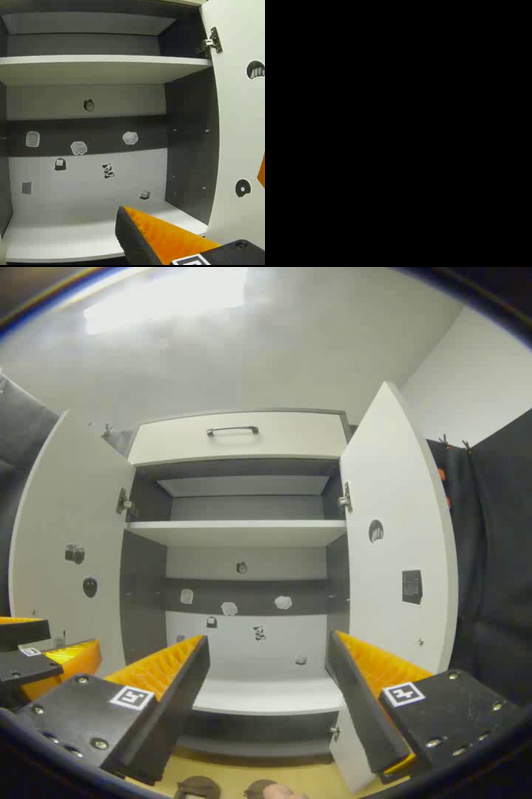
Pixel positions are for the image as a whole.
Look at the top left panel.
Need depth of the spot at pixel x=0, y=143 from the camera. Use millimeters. about 505 mm
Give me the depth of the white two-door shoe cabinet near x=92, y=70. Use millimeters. about 497 mm
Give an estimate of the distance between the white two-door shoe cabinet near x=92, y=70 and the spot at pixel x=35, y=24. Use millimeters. about 243 mm
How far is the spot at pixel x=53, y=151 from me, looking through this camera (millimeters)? about 636 mm
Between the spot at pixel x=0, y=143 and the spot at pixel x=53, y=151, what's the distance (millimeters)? about 165 mm
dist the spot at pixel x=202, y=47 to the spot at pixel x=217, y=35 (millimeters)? about 82 mm
